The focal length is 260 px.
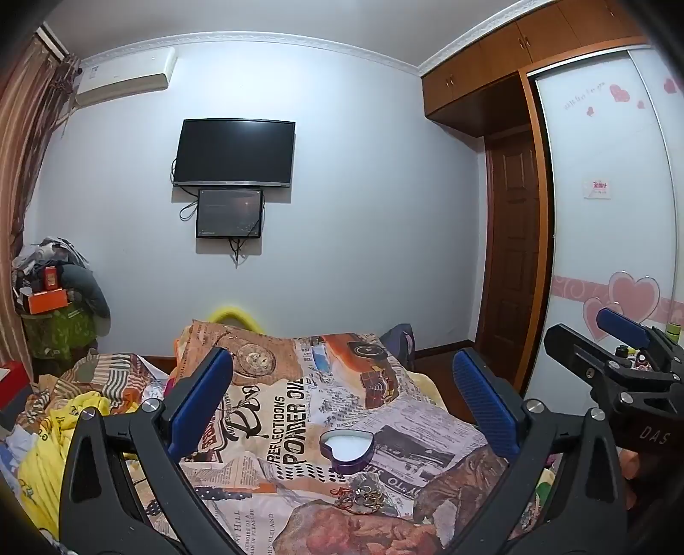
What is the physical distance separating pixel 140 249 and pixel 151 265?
127 millimetres

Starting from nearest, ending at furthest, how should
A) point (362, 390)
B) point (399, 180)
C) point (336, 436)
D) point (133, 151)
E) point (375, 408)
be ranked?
point (336, 436)
point (375, 408)
point (362, 390)
point (133, 151)
point (399, 180)

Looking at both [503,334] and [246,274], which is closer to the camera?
[246,274]

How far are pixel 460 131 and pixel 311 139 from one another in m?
1.42

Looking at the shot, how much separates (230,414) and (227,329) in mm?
451

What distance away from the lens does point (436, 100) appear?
1667 millimetres

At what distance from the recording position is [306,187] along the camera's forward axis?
1.60m

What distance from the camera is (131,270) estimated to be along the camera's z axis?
125.6 cm

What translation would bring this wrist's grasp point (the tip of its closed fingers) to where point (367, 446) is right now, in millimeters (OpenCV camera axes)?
(43, 272, 267)

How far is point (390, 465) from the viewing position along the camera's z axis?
0.36m

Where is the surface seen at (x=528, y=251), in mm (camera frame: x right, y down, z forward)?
(1449, -187, 1680)

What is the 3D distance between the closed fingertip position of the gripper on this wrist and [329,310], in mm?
1642

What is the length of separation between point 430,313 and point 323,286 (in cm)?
95.2

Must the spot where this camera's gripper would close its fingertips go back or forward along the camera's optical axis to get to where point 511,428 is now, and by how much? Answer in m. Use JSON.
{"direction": "back", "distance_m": 0.067}

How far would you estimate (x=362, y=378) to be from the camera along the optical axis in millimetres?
777

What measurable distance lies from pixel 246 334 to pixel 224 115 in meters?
1.38

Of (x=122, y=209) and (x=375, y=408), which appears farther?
(x=122, y=209)

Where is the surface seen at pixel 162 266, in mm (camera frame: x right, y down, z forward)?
(-1105, -55, 1337)

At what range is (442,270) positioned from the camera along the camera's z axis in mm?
2069

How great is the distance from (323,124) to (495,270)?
5.953 ft

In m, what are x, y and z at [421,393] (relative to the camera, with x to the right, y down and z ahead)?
(0.226, 0.341, 0.677)

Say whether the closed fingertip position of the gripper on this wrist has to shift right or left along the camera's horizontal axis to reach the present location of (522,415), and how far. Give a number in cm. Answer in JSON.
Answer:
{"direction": "right", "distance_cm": 6.2}

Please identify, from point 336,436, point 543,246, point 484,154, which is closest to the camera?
point 336,436

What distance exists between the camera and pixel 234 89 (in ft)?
4.35

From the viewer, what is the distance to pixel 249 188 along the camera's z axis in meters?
1.43

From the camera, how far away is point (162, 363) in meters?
0.85
